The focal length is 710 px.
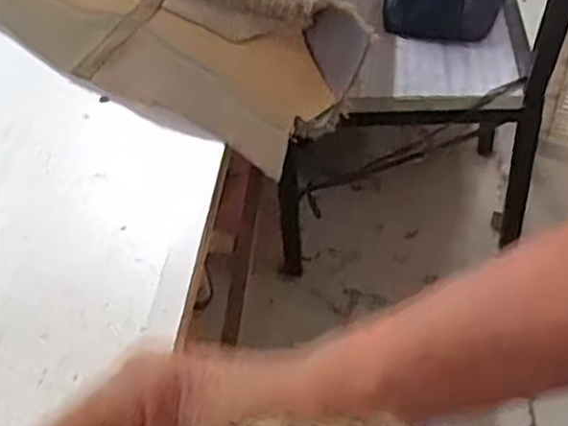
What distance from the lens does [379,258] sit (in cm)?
125.9

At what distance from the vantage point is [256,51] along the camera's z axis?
0.545 m

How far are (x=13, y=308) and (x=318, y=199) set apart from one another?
0.837 metres

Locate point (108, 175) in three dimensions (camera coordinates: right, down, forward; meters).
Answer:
(-0.119, -0.026, 0.490)

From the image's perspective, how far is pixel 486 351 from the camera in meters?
0.297

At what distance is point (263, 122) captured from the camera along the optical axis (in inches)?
20.40

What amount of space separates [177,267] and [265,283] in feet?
2.519

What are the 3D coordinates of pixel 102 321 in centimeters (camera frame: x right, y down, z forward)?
(-10.4, 6.2, 41.4)

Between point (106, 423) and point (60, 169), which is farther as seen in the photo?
point (60, 169)

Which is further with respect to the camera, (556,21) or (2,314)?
(556,21)

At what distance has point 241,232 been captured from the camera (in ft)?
3.533

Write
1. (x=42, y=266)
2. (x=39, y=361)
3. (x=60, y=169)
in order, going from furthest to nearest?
1. (x=60, y=169)
2. (x=42, y=266)
3. (x=39, y=361)

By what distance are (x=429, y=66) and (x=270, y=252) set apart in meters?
0.419

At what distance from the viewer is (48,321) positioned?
41.9cm

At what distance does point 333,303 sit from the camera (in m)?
1.240

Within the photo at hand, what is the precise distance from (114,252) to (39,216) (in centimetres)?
6.4

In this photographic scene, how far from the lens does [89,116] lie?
53.4cm

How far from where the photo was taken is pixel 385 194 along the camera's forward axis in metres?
1.269

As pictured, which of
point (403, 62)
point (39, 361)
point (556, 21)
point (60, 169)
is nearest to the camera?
point (39, 361)

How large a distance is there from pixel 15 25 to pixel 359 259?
78.0 centimetres

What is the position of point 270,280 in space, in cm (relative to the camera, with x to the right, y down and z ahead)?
(-2.3, 11.7, 123.2)

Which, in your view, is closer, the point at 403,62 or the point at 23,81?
the point at 23,81

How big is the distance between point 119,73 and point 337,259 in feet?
2.519
